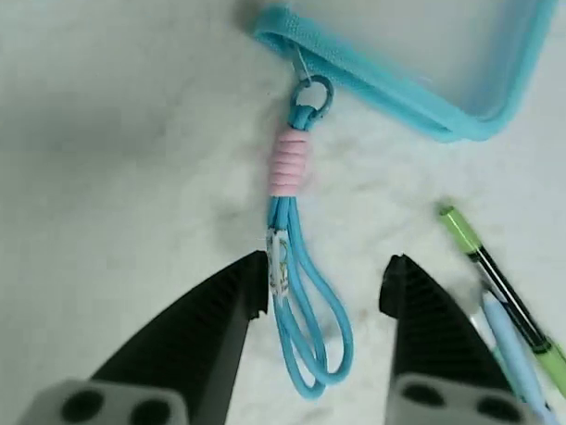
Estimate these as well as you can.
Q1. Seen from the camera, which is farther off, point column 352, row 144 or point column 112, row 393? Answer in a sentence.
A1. Between point column 352, row 144 and point column 112, row 393, the greater distance from the camera belongs to point column 352, row 144.

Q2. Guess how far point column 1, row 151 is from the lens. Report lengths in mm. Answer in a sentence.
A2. In this image, the depth of point column 1, row 151 is roughly 189 mm.

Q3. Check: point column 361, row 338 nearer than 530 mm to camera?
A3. yes

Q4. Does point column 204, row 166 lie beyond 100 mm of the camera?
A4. yes

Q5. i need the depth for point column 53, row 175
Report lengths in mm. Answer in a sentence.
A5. The estimated depth of point column 53, row 175 from the camera is 193 mm.

